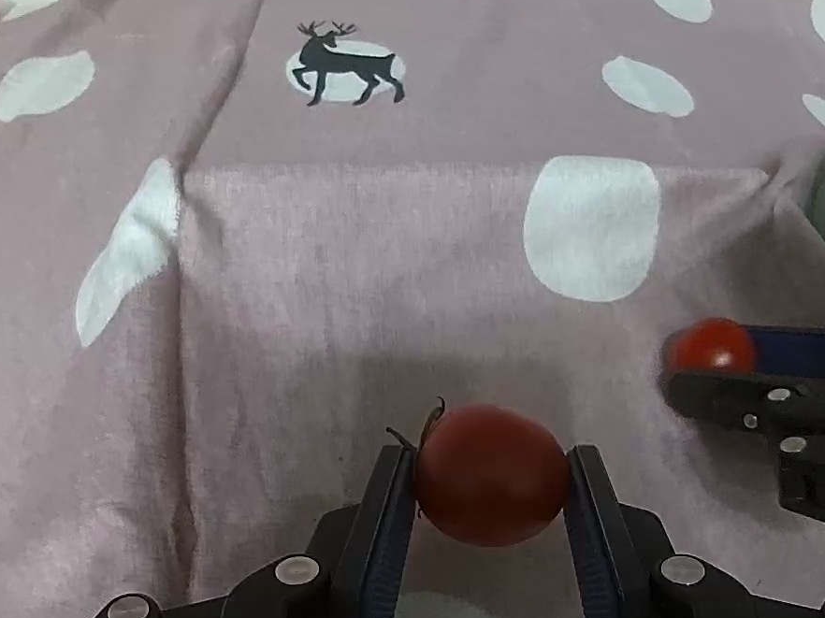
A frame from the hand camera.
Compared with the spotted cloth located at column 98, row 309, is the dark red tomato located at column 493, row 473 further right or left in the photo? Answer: Right
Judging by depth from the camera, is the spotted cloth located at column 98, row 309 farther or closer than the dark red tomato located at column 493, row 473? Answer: Farther
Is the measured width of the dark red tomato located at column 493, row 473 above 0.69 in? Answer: Yes
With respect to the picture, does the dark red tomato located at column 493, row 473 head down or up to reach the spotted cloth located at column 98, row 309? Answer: Up
